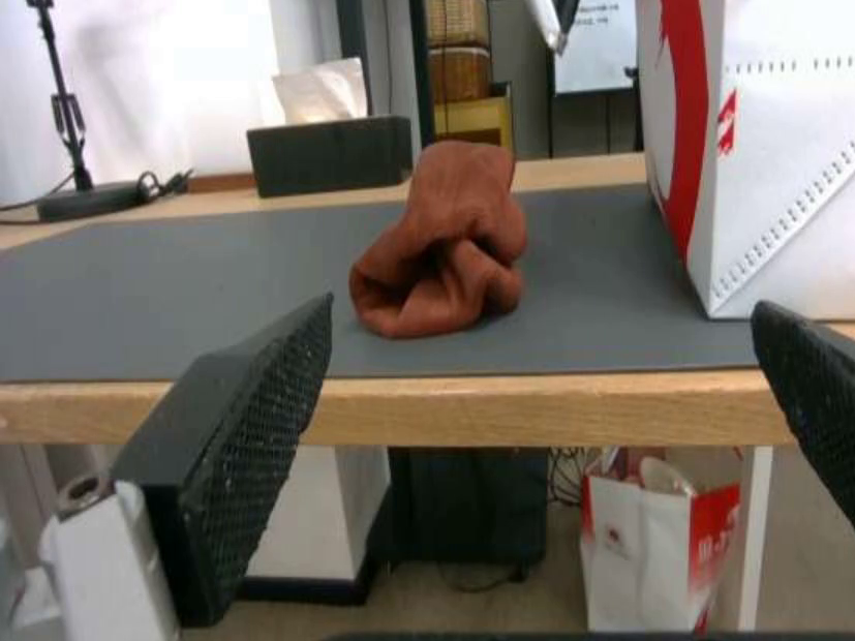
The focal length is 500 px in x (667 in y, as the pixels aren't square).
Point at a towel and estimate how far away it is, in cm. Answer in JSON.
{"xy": [439, 270], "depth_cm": 29.5}
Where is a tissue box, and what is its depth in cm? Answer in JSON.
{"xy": [346, 154], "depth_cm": 76.2}
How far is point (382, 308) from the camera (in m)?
0.294
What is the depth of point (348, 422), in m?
0.246
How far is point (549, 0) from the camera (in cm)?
92.1
